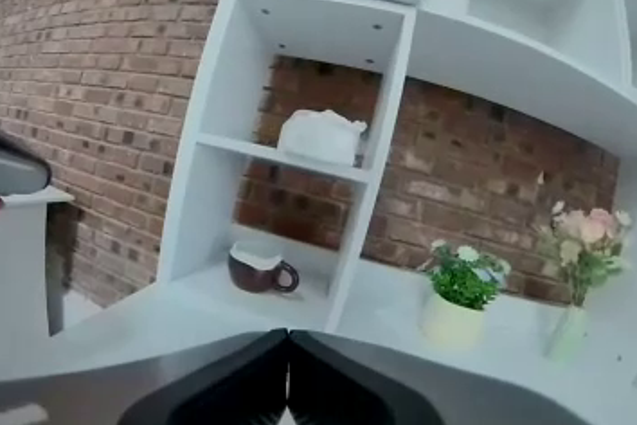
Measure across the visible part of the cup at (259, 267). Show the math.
Real span ≈ 10.6 cm
Edge pixels: (229, 267), (292, 267)
Apparent span = 292 - 229 = 63 px
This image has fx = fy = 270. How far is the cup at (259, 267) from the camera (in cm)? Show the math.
Depth = focal length * real span / apparent span = 270 * 10.6 / 63 = 45.4 cm
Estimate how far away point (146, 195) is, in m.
0.75
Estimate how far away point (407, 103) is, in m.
0.62
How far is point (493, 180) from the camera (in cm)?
59.5
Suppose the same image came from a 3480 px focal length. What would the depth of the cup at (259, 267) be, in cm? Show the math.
Depth = focal length * real span / apparent span = 3480 * 10.6 / 63 = 585.5 cm
